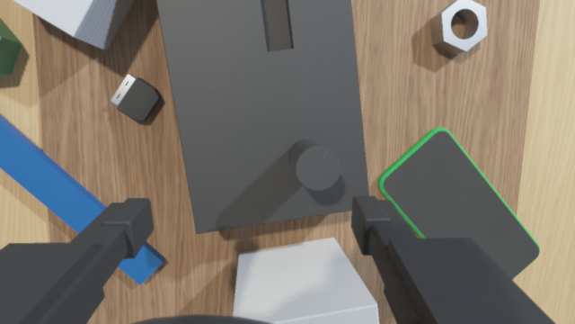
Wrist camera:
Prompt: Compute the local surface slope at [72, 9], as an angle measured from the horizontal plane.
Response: 0°

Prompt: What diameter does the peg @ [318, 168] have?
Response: 0.023 m

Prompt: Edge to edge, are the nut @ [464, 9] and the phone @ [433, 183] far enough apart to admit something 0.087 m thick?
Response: No

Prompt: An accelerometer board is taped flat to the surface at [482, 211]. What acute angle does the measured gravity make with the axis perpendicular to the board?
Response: 0°

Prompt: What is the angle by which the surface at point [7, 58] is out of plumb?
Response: 0°

